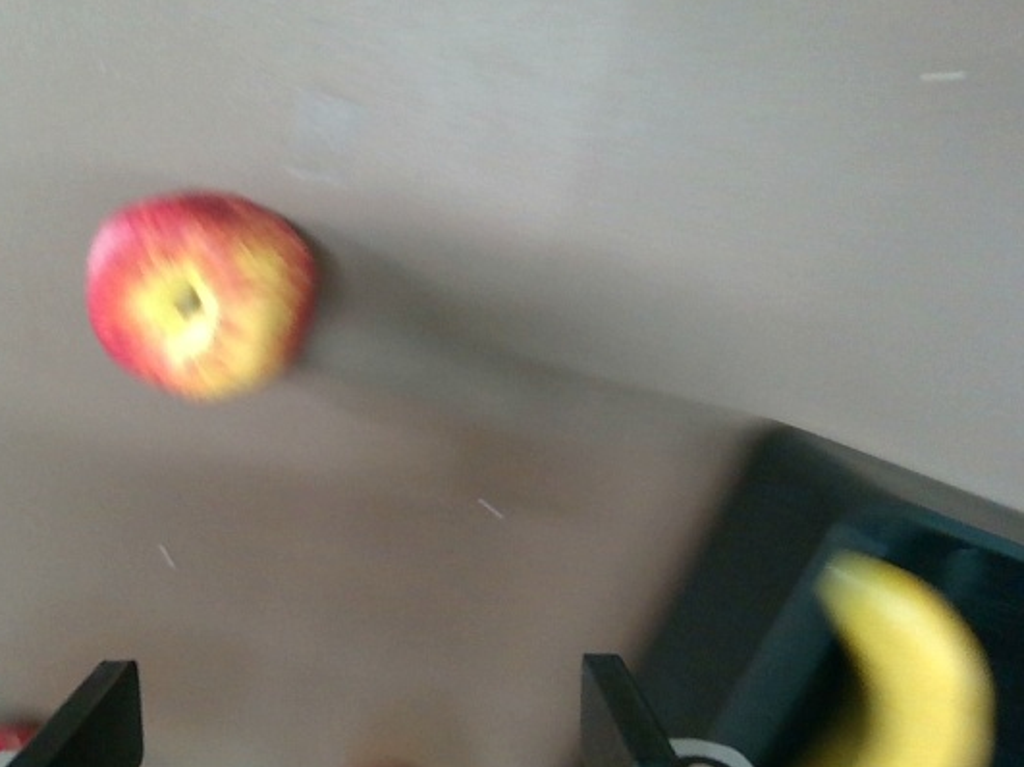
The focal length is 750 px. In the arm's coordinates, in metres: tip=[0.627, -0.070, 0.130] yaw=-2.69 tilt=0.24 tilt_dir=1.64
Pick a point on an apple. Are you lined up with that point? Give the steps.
Apple: at (201, 295)
Where the gripper would land: (418, 437)
Error right in the image ≈ -0.063 m
Error up in the image ≈ 0.068 m
Image right, in the arm's axes = (cos(yaw), sin(yaw)) = (cos(-2.69), sin(-2.69)) = (-0.900, -0.436)
Image up, in the arm's axes = (-sin(yaw), cos(yaw)) = (0.436, -0.900)
Move = error right · image right + error up · image up = -0.063 · (-0.900, -0.436) + 0.068 · (0.436, -0.900) = (0.086, -0.034) m
Goal = tip + move = (0.627, -0.070) + (0.086, -0.034) = (0.713, -0.104) m
Distance to move = √(0.086² + (-0.034)²) = 0.092 m
Lined up (within 0.02 m)? 0.092 ≥ 0.02, so no
